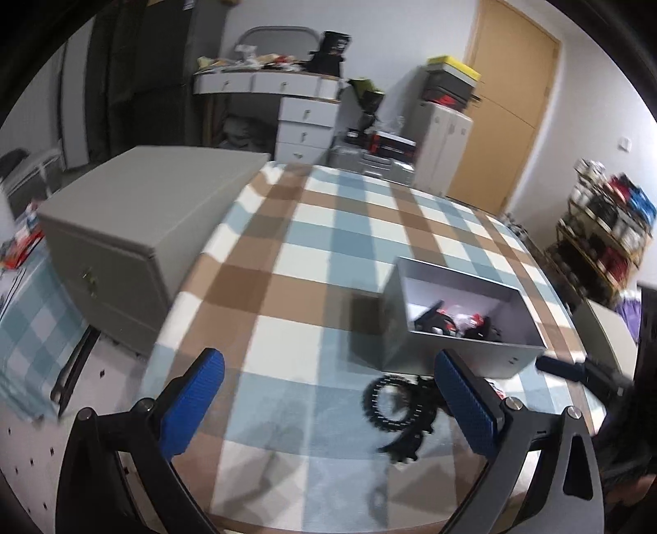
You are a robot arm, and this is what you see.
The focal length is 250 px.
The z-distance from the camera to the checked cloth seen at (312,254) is 13 inches.
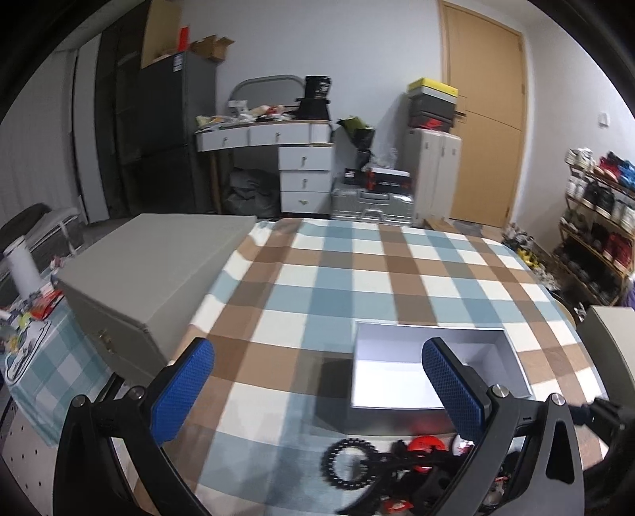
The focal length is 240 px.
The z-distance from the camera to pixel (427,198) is 55 inches.
